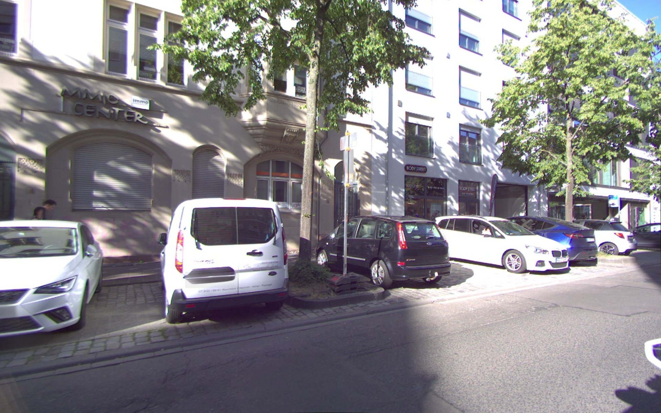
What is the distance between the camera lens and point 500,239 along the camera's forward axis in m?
10.2

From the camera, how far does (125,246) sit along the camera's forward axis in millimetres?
10333

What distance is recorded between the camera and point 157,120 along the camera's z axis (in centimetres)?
1063

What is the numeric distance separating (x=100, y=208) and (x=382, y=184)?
10590mm

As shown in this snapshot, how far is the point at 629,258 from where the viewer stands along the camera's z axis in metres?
12.4

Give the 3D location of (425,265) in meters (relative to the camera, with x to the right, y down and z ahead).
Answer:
(1.95, 1.15, 7.16)

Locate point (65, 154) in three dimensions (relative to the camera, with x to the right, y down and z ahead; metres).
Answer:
(-7.60, -1.49, 9.62)

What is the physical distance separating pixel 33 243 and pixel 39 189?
4221 millimetres

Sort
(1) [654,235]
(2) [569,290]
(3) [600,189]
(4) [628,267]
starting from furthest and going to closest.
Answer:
(3) [600,189]
(1) [654,235]
(4) [628,267]
(2) [569,290]

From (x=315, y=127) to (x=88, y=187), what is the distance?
286 inches

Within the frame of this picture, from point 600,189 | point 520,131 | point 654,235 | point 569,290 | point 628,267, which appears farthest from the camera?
point 600,189

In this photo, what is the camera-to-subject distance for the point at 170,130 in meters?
10.8

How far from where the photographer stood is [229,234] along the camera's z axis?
4849 mm

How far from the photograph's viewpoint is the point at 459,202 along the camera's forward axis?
20.8 meters

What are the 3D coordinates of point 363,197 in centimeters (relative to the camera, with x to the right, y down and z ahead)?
(130, -46, 1466)

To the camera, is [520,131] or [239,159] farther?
[520,131]

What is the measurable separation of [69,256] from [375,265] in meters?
5.47

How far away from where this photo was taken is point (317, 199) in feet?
44.8

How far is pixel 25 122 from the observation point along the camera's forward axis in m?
9.02

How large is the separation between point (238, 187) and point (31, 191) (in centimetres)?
555

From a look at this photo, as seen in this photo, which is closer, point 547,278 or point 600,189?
point 547,278

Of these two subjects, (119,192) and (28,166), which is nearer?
(28,166)

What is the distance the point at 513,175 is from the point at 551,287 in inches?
583
